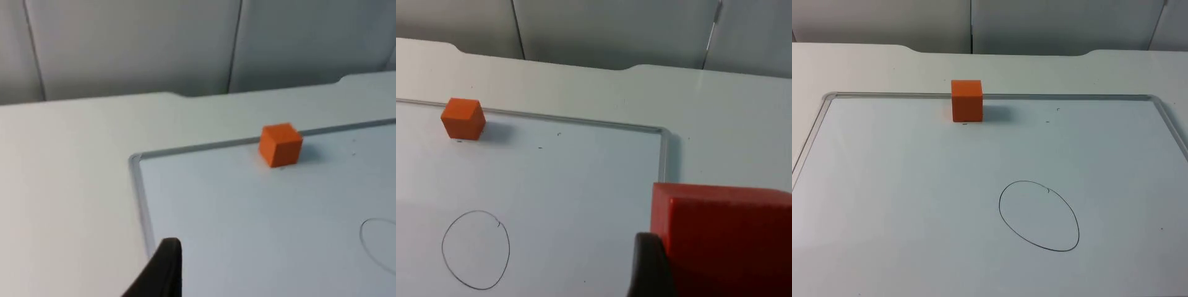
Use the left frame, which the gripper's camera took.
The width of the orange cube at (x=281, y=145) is 2.8 inches.
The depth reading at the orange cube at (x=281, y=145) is 23.5 inches.
